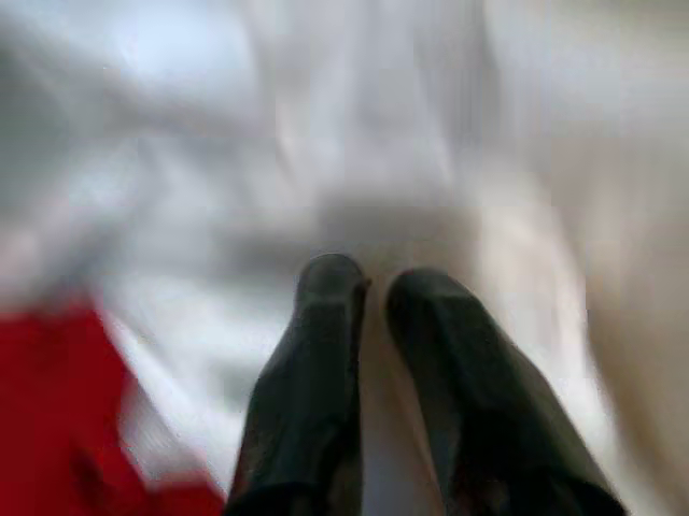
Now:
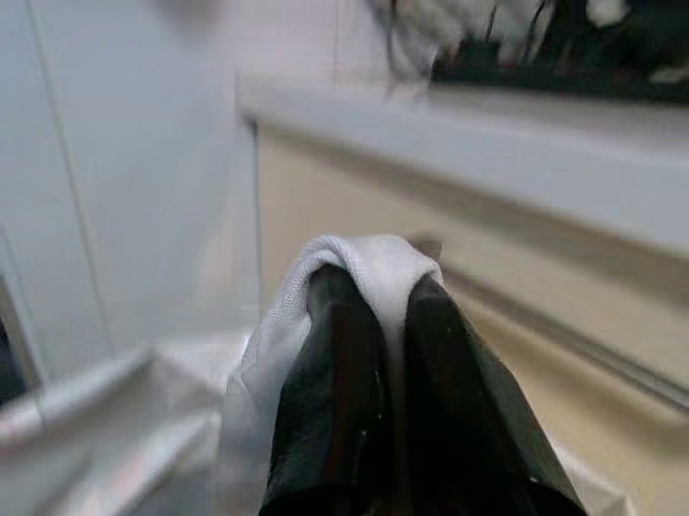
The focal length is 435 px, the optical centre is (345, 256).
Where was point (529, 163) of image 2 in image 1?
out of view
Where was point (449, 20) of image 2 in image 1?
out of view
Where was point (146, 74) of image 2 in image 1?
out of view
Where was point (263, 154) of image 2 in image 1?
out of view
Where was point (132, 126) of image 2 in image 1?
out of view
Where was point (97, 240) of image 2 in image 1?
out of view
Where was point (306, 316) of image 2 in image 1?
moved
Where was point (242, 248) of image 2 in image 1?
out of view
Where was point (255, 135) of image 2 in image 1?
out of view
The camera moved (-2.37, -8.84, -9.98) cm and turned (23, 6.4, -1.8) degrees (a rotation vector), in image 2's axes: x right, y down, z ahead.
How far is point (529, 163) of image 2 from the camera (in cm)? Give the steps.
Match in image 1: out of view, so can't triangulate
Depth by eye ≈ 18.1 cm
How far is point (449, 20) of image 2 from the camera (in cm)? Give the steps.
Match in image 1: out of view, so can't triangulate
Depth by eye ≈ 53.9 cm
